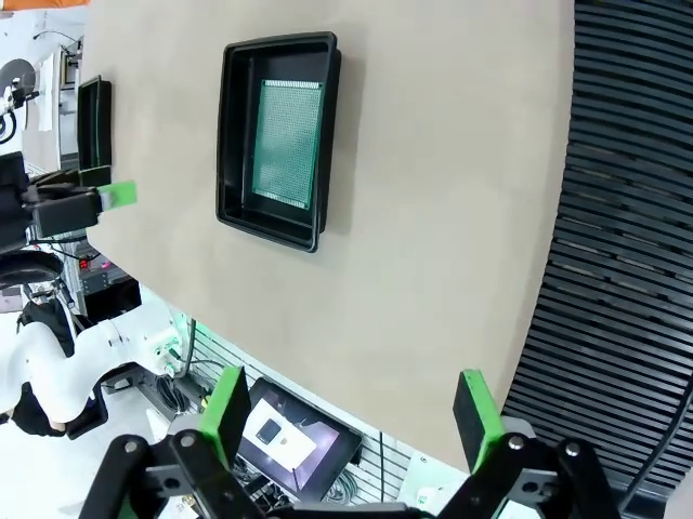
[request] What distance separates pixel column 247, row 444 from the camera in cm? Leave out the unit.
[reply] 64.3
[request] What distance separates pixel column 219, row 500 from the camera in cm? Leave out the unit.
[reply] 7.3
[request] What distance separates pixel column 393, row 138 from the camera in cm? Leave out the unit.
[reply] 29.5
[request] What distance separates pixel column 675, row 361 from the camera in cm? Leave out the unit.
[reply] 18.7
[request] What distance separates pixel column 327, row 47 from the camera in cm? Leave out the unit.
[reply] 28.3
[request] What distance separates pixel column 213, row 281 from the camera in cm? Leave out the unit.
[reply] 49.7
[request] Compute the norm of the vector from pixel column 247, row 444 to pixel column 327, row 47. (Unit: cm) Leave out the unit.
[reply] 64.2
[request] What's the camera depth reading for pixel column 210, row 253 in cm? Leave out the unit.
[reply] 48.3
